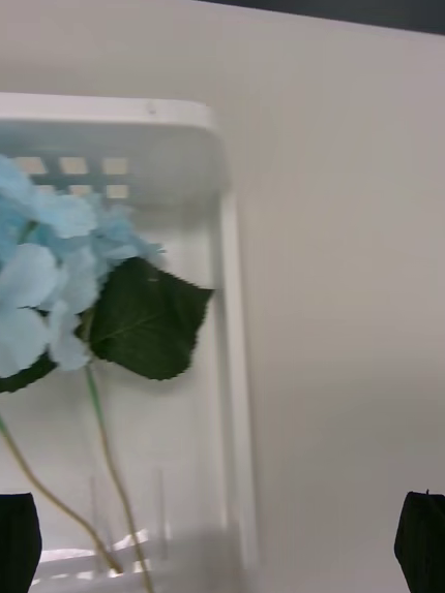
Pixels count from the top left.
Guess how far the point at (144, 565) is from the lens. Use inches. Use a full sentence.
The point at (144, 565) lies at roughly 12.2 in from the camera.
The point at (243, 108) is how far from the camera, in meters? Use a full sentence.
From the viewpoint of this photo, the point at (243, 108) is 0.361 m away.
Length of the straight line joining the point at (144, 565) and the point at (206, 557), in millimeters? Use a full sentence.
From the point at (144, 565) to the point at (206, 557) it is 50 mm.
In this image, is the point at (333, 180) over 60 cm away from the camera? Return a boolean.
False
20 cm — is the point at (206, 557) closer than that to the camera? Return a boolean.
False
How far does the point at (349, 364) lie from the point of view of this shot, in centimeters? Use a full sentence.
Relative to the camera, the point at (349, 364) sits at a depth of 37.2 cm.
